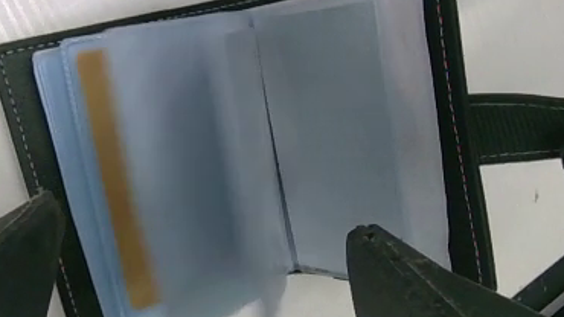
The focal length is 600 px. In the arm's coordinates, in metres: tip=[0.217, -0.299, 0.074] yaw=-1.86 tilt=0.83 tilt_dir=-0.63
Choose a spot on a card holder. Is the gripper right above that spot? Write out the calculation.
Card holder: pixel (287, 41)
Where the gripper would land: (157, 207)
Error right in the picture ~ 0.037 m
Error up in the picture ~ 0.053 m
Picture right, in the arm's axes = (cos(yaw), sin(yaw)) = (cos(-1.86), sin(-1.86)) = (-0.285, -0.958)
Picture up, in the arm's axes = (-sin(yaw), cos(yaw)) = (0.958, -0.285)
Move = error right * picture right + error up * picture up = 0.037 * (-0.285, -0.958) + 0.053 * (0.958, -0.285) = (0.040, -0.051) m
Target = tip + move = (0.217, -0.299) + (0.040, -0.051) = (0.257, -0.350) m
Length of the move = sqrt(0.040**2 + (-0.051)**2) = 0.065 m
Lined up (within 0.02 m)? 0.065 >= 0.02, so no
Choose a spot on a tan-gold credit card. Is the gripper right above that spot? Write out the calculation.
Tan-gold credit card: pixel (93, 61)
Where the gripper would land: (157, 207)
Error right in the picture ~ -0.020 m
Error up in the picture ~ 0.046 m
Picture right, in the arm's axes = (cos(yaw), sin(yaw)) = (cos(-1.86), sin(-1.86)) = (-0.285, -0.958)
Picture up, in the arm's axes = (-sin(yaw), cos(yaw)) = (0.958, -0.285)
Move = error right * picture right + error up * picture up = -0.020 * (-0.285, -0.958) + 0.046 * (0.958, -0.285) = (0.050, 0.006) m
Target = tip + move = (0.217, -0.299) + (0.050, 0.006) = (0.267, -0.293) m
Length of the move = sqrt(0.050**2 + 0.006**2) = 0.050 m
Lined up (within 0.02 m)? 0.050 >= 0.02, so no
